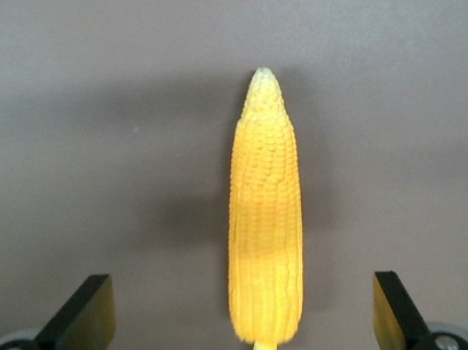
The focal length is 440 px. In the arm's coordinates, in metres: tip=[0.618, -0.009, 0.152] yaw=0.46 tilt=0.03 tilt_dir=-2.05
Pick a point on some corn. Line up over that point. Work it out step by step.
Corn: at (264, 235)
Going straight down, the gripper lands at: (257, 200)
Offset right in the picture ≈ 0.004 m
Offset up in the picture ≈ -0.020 m
Picture right, in the arm's axes = (cos(yaw), sin(yaw)) = (cos(0.46), sin(0.46)) = (0.896, 0.444)
Picture up, in the arm's axes = (-sin(yaw), cos(yaw)) = (-0.444, 0.896)
Move = offset right × picture right + offset up × picture up = 0.004 × (0.896, 0.444) + (-0.020) × (-0.444, 0.896) = (0.012, -0.016) m
Target = tip + move = (0.618, -0.009) + (0.012, -0.016) = (0.630, -0.025) m
Distance to move = √(0.012² + (-0.016)²) = 0.02000 m
Lined up to begin with (within 0.02 m)? 0.02000 ≥ 0.02, so no
